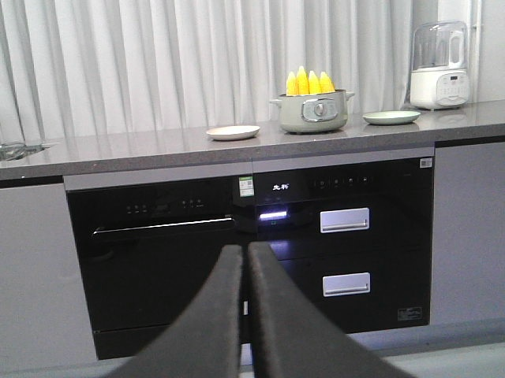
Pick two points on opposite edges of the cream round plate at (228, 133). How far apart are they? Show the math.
Real size: about 19.6 cm
Opposite edges: (206, 133), (258, 133)
Size in the image = 258 - 206 = 52 px
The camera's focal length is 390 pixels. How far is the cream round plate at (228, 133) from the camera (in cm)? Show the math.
Depth = focal length * real size / size in the image = 390 * 19.6 / 52 = 147.0 cm
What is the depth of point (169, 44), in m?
1.74
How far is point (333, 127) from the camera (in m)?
1.32
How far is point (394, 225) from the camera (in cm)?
131.0
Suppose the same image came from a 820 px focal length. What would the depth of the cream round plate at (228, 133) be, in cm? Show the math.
Depth = focal length * real size / size in the image = 820 * 19.6 / 52 = 309.1 cm
